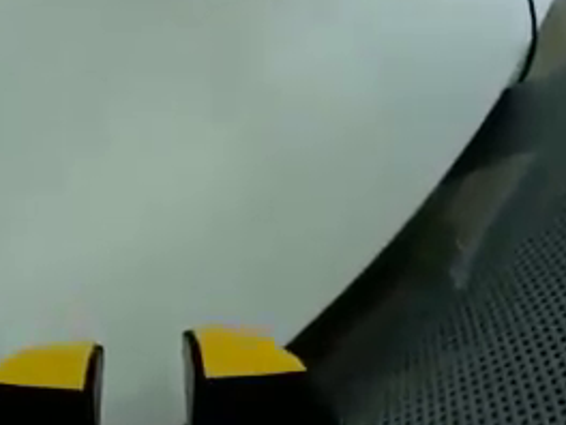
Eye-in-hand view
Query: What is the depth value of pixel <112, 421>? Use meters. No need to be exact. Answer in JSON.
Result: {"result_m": 0.14}
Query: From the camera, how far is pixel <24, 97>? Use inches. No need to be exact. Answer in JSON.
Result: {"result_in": 7}
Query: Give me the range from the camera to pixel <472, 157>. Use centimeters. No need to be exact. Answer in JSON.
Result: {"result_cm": 21}
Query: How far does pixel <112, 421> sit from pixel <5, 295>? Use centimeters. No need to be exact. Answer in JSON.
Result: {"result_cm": 6}
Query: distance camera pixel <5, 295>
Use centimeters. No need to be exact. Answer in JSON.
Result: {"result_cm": 15}
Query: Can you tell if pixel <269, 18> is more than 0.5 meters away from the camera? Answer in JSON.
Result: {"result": false}
